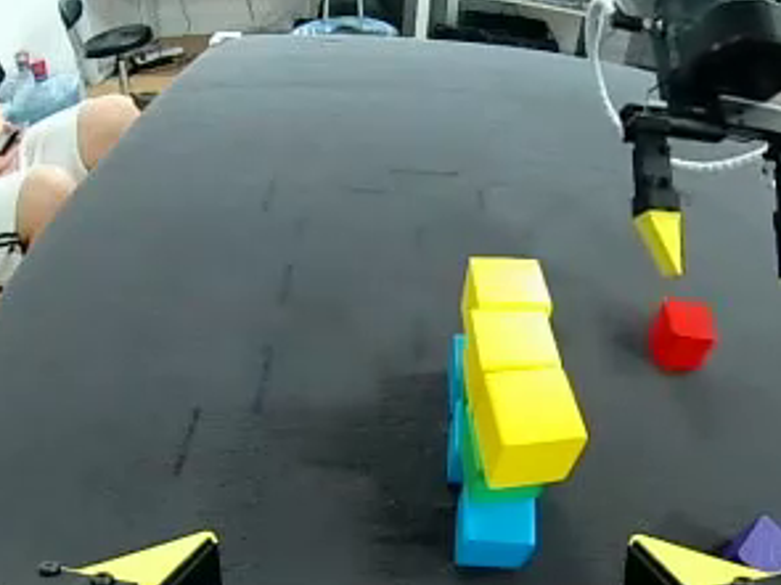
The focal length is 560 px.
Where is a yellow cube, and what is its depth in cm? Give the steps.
Position in the image: (528, 419)
Edges: (514, 372), (543, 482)
Span in the image = √((543 − 514)² + (482 − 372)²) = 114 px
Actual span ≈ 4.0 cm
Distance from the camera = focal length × actual span ÷ span in the image = 560 × 4.0 ÷ 114 = 19.6 cm
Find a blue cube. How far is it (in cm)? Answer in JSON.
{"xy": [491, 525], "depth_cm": 21.6}
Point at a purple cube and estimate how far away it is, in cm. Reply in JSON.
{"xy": [761, 546], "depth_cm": 21.1}
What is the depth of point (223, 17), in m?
2.609
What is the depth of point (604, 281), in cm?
37.0
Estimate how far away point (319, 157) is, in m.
0.452
